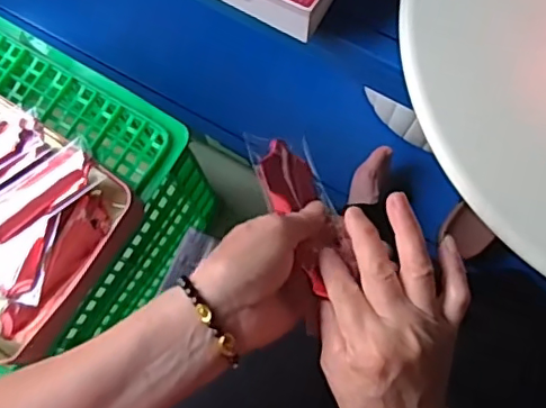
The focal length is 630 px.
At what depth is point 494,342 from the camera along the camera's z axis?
721mm

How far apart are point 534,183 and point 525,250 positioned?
45 mm

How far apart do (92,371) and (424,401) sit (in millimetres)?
183

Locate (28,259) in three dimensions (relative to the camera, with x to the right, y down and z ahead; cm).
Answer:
(-24.2, 5.1, 63.2)

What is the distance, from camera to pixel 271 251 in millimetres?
369

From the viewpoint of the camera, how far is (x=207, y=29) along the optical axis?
0.97 metres

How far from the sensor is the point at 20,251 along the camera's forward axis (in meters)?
0.64

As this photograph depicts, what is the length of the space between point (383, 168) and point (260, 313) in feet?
1.83

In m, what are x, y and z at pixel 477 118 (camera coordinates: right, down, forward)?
(0.141, -0.061, 0.429)

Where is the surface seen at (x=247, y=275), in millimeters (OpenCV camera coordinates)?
(-15, 39, 362)

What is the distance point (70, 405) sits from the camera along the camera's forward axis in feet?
1.11

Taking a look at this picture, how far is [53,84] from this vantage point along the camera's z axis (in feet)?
2.34

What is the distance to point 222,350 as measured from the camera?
0.36 m

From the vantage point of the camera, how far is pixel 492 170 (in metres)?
0.42

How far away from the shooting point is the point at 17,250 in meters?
0.64

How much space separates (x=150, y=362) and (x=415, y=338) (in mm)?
145
